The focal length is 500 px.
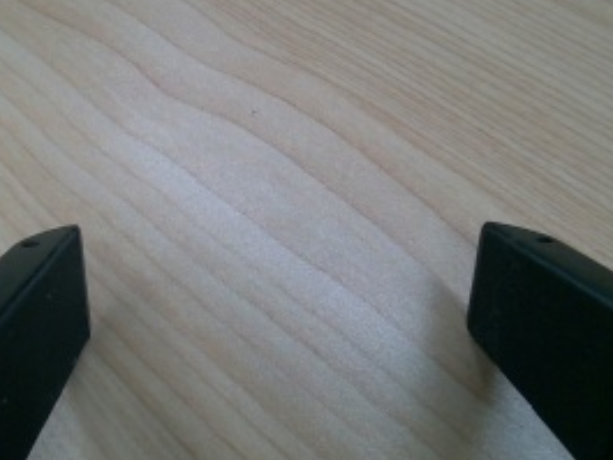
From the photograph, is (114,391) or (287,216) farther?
(287,216)

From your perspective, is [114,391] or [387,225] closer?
[114,391]

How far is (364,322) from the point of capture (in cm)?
10.6

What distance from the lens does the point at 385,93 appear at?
136mm

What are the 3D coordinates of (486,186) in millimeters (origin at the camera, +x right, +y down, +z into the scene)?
(42, -11, 126)

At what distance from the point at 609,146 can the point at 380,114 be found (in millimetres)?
57

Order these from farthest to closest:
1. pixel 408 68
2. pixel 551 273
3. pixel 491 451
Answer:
pixel 408 68 > pixel 491 451 > pixel 551 273

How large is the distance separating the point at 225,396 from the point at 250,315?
17 mm

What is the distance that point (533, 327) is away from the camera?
79mm

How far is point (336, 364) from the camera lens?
10.1 cm

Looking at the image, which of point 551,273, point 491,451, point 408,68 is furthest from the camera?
point 408,68

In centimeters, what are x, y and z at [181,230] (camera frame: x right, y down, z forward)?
(-2.8, 0.0, 11.0)

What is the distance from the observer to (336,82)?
0.446 feet

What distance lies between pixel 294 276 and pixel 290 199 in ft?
0.06

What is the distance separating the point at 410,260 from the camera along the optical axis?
0.11 m

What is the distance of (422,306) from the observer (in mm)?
109

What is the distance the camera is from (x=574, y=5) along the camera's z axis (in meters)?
0.16

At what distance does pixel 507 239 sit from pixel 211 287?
0.185 ft

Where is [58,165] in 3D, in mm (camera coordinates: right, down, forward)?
(-59, -16, 113)

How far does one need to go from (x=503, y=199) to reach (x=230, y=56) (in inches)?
3.10

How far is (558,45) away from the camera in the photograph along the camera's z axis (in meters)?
0.15

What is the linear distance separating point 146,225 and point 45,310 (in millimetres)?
43

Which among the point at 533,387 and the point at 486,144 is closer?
the point at 533,387
